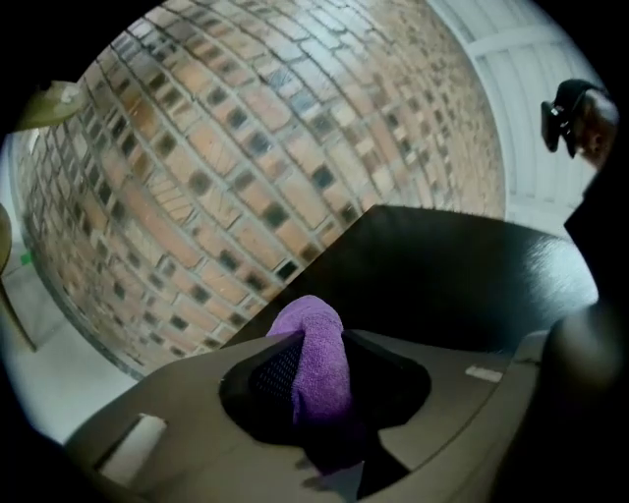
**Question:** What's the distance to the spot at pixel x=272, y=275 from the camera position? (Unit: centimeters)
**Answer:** 31.1 centimeters.

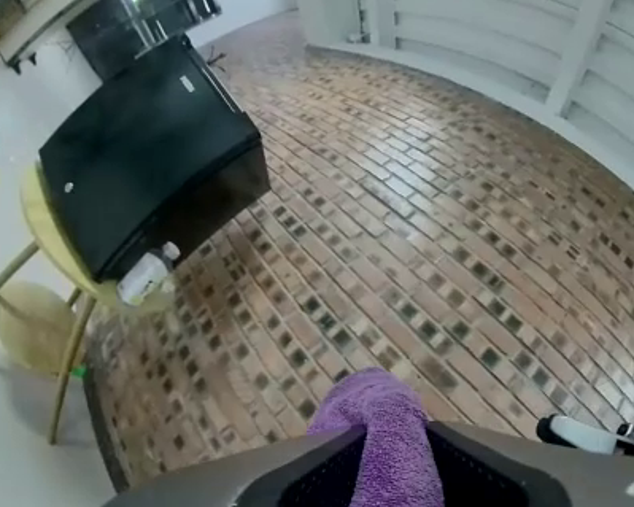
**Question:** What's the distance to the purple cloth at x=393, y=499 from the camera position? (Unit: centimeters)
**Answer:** 5.7 centimeters.

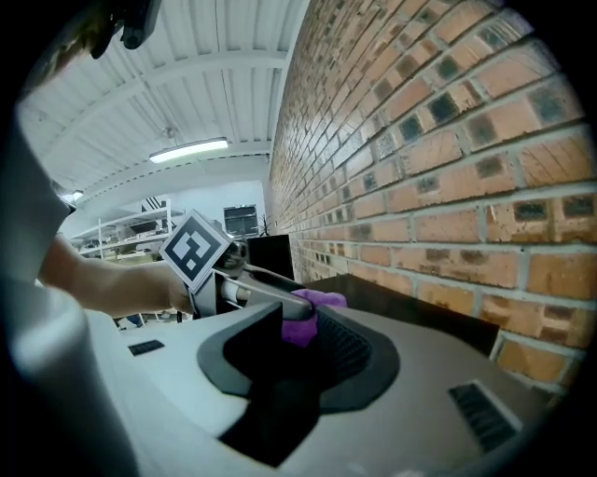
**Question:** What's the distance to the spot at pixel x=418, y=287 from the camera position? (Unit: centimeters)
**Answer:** 21.6 centimeters.

